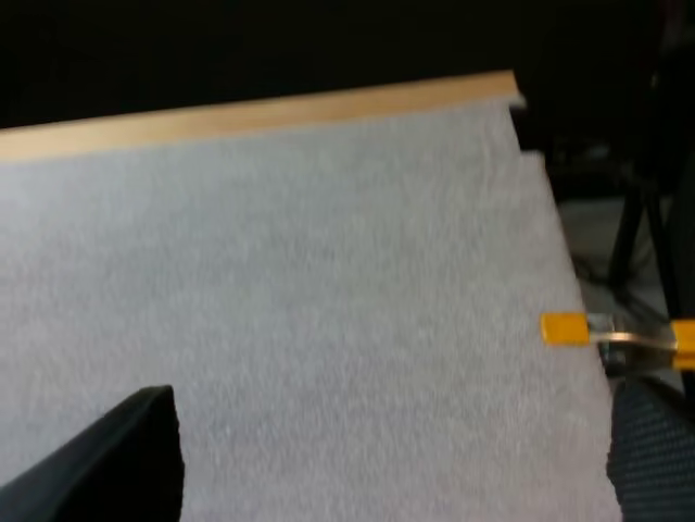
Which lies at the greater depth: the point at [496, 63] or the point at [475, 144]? The point at [496, 63].
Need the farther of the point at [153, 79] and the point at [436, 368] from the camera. The point at [153, 79].
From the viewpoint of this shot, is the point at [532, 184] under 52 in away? Yes.
